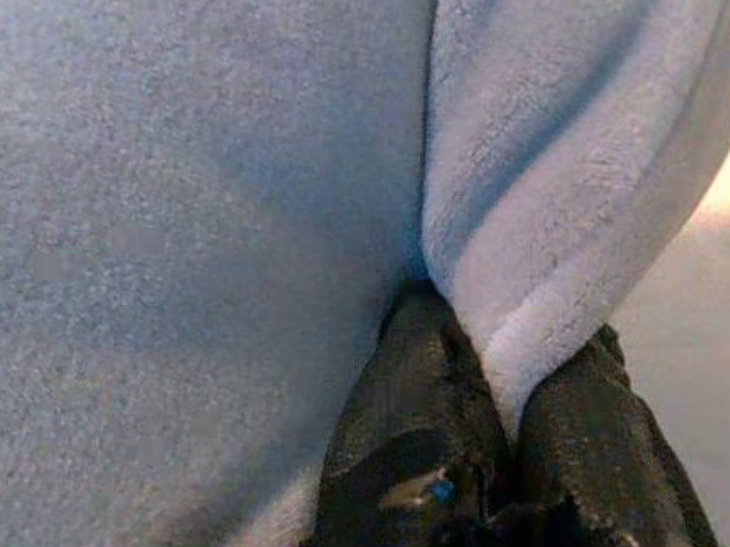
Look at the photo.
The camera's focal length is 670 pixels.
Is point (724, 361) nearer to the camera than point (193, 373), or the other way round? Point (193, 373)
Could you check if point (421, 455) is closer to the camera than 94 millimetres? Yes
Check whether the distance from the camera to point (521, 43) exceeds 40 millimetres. Yes
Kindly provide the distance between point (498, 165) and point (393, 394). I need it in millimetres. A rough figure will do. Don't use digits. Twenty-nine millimetres
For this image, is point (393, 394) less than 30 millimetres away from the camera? No
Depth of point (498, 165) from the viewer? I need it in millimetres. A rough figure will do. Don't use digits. Seventy-eight millimetres
